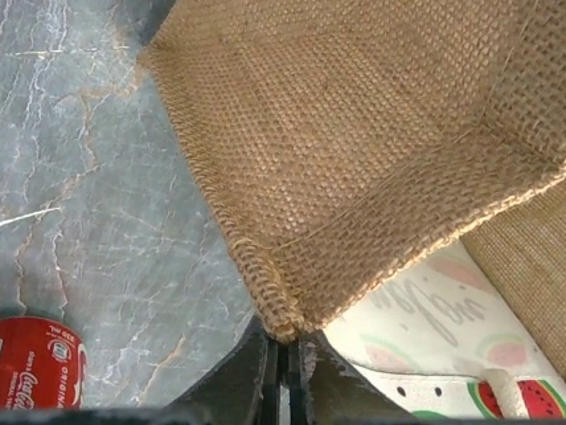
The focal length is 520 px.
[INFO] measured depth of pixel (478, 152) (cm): 12
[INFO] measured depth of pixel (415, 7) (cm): 14
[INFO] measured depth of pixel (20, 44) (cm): 22
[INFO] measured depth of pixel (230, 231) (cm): 13
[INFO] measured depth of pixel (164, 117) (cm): 25
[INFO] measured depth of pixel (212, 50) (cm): 19
